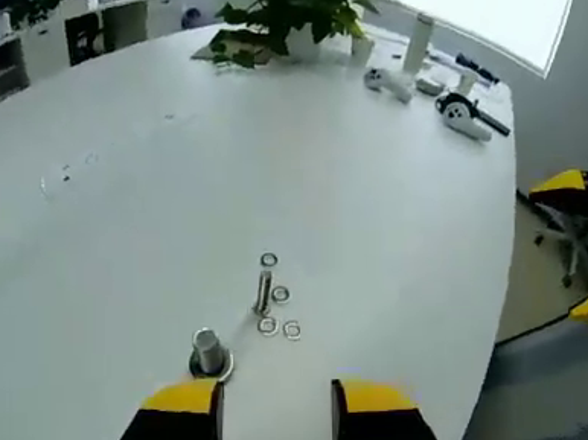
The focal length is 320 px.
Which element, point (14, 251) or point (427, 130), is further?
point (427, 130)

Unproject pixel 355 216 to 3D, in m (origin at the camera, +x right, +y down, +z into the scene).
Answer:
(0.080, -0.004, 0.415)

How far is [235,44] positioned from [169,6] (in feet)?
8.88

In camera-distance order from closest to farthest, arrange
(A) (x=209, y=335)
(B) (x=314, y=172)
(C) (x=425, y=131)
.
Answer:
(A) (x=209, y=335)
(B) (x=314, y=172)
(C) (x=425, y=131)

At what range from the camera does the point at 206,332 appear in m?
0.21

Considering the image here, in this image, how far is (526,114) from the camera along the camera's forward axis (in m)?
1.82

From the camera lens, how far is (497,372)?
29.0cm

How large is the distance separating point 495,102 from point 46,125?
1.44 meters

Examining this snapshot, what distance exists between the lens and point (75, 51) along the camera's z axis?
8.907ft

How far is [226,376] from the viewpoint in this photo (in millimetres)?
238

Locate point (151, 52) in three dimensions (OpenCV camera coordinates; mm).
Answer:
(-433, -533, 839)

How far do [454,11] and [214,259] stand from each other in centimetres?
245.9

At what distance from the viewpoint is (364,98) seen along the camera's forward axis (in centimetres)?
72.1

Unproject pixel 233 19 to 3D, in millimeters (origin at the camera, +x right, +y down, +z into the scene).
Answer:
(-147, -527, 712)

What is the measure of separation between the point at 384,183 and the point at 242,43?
1.755ft

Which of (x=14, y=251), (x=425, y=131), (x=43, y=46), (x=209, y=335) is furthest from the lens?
(x=43, y=46)

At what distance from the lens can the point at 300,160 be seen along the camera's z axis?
48.7 centimetres

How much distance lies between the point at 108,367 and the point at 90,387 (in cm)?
2.7

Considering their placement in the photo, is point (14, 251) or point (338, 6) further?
point (338, 6)

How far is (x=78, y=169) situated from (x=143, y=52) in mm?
639

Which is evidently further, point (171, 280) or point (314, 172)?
point (314, 172)

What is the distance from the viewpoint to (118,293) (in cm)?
28.5

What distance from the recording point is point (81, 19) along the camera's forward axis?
2.54 metres
